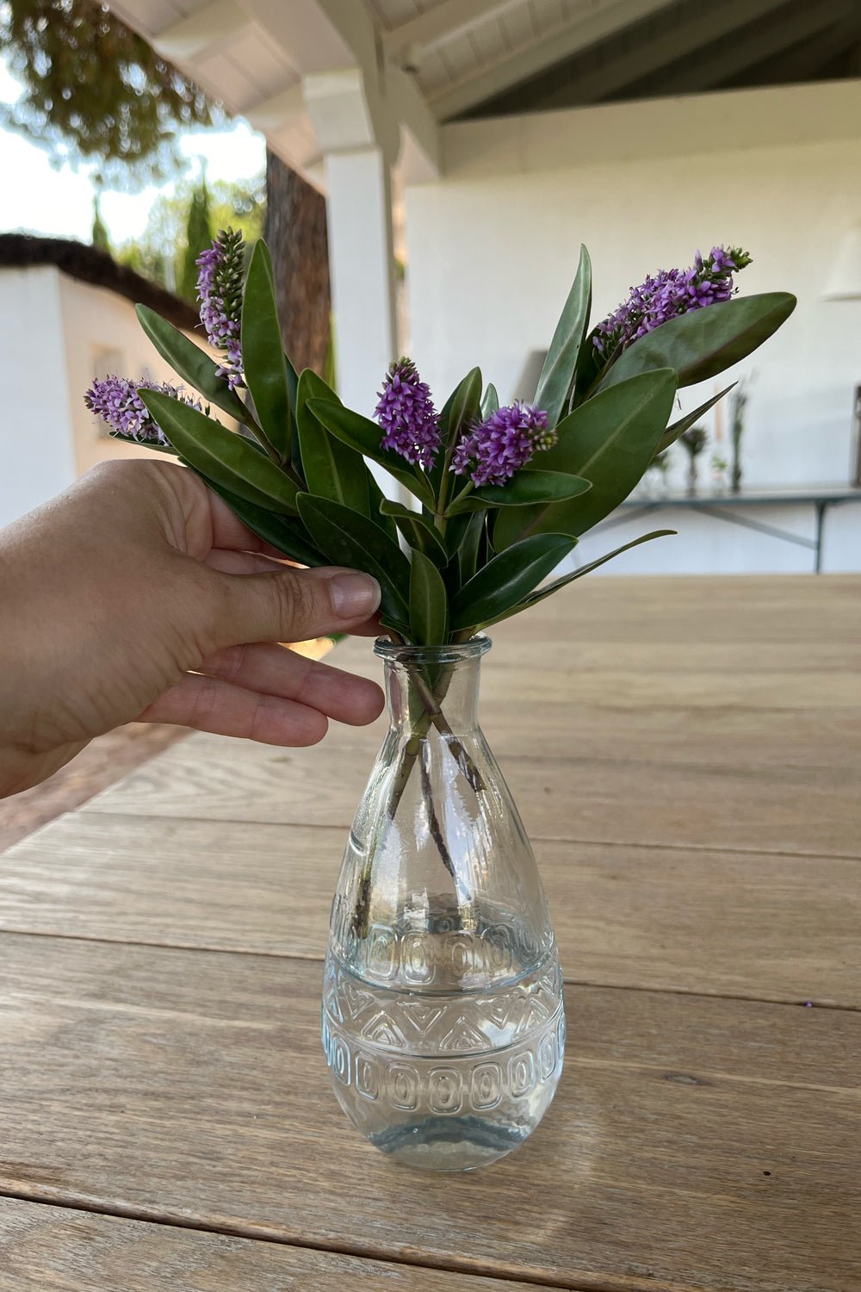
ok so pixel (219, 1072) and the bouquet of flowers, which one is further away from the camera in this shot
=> pixel (219, 1072)
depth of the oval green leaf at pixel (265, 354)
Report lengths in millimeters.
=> 432
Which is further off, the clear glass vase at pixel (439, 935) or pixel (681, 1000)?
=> pixel (681, 1000)
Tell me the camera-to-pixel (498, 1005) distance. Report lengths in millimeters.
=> 438
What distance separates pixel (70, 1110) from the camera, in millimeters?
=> 485
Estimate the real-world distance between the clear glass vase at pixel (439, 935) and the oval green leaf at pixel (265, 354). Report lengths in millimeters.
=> 205
